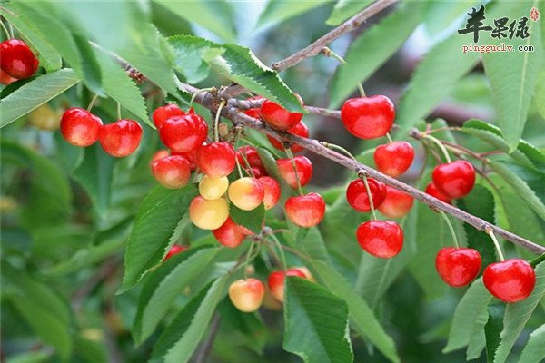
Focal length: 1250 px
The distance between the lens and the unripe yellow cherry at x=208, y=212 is 53.4 centimeters.
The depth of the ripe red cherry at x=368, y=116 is 53.8 centimeters.
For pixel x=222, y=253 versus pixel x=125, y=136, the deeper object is pixel x=222, y=253.
